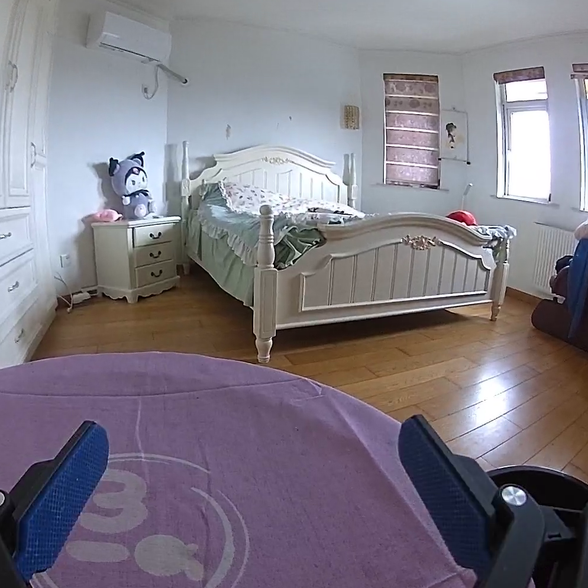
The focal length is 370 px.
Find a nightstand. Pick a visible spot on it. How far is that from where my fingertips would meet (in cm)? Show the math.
Where the fingertips would meet: pixel (255, 422), depth ≈ 12.9 cm
Nightstand: pixel (138, 257), depth ≈ 254.5 cm
Forward = object depth - fingertip depth = 254.5 - 12.9 = 241.6 cm
Right of the fingertips ≈ -83.5 cm
Down from the fingertips ≈ -50.7 cm
Distance = √(forward² + right² + down²) = √(241.6² + (-83.5)² + (-50.7)²) = 260.6 cm
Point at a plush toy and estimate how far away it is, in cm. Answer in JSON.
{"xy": [135, 187], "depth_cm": 264.9}
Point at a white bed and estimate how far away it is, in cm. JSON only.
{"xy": [351, 257], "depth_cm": 168.4}
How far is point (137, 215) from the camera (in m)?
2.65
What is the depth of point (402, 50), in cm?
308.8
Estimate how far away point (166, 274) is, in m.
2.83
